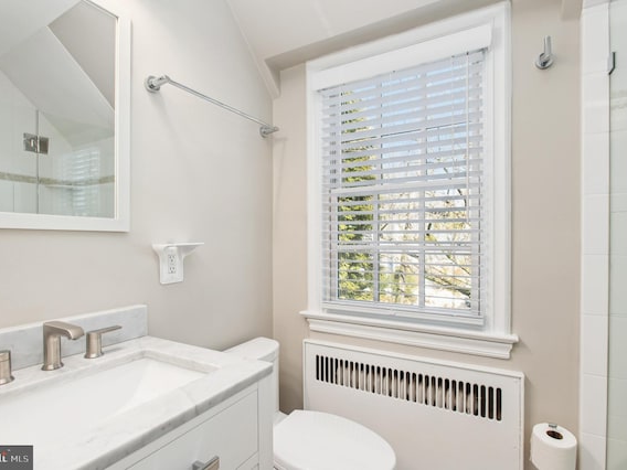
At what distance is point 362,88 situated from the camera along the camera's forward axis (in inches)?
64.7

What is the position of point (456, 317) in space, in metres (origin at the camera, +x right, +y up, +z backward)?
(0.61, -0.35, -1.44)

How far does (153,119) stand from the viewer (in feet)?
4.01

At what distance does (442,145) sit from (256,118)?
0.91 meters

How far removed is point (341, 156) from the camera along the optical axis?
1.70m

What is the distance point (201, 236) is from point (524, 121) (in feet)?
4.53

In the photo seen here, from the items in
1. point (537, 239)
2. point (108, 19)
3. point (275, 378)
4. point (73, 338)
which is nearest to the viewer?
point (73, 338)

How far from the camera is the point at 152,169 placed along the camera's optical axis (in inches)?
48.0

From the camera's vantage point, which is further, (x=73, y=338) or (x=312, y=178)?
(x=312, y=178)

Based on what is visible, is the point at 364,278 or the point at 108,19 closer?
the point at 108,19

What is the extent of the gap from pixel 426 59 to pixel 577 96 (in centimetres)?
58

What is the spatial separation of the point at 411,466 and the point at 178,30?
6.77 ft

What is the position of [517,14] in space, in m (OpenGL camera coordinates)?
(0.80, 0.86, -1.33)

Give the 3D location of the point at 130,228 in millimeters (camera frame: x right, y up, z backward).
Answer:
(-621, 21, -1140)

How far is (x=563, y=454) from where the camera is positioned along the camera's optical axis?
45.3 inches

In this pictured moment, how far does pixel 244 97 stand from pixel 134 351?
4.09ft

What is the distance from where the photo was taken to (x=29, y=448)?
52cm

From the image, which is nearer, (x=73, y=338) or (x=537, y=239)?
(x=73, y=338)

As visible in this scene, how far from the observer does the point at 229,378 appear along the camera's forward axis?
2.56ft

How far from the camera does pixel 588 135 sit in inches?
47.6

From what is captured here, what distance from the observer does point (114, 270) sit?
1.09 m

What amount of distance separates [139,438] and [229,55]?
1.56 m

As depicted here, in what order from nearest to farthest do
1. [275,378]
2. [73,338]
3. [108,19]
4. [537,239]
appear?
[73,338]
[108,19]
[537,239]
[275,378]
